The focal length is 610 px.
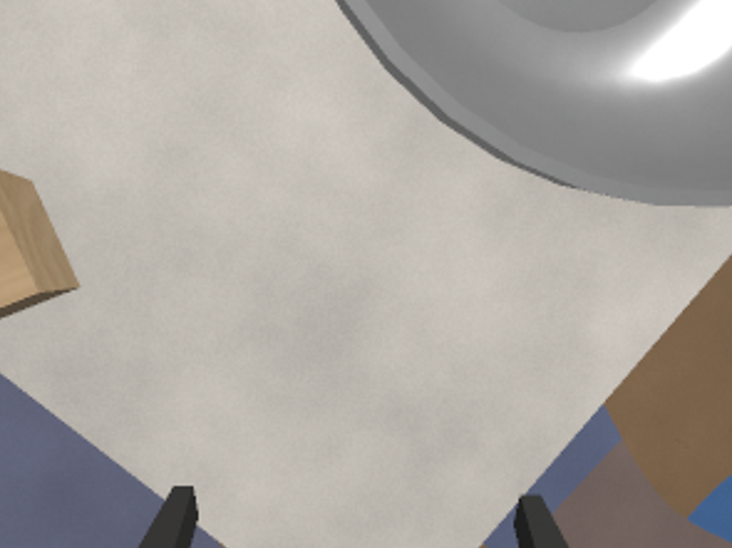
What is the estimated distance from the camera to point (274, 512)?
163 mm

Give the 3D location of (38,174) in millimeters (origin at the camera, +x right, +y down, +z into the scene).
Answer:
(-83, -25, 151)

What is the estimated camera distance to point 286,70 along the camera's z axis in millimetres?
162

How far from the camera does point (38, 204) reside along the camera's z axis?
148mm

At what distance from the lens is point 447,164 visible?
6.69 inches

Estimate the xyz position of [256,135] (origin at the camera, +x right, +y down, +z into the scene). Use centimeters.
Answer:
(-2.9, -3.6, 16.1)

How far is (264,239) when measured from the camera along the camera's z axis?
161 millimetres

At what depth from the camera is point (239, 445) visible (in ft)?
0.528

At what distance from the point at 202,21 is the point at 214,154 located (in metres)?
0.033

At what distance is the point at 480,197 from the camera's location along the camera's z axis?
172 mm

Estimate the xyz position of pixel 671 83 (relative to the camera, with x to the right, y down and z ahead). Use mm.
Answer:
(80, -50, 169)

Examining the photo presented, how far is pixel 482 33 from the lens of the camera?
0.542ft

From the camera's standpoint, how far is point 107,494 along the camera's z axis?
0.155 m
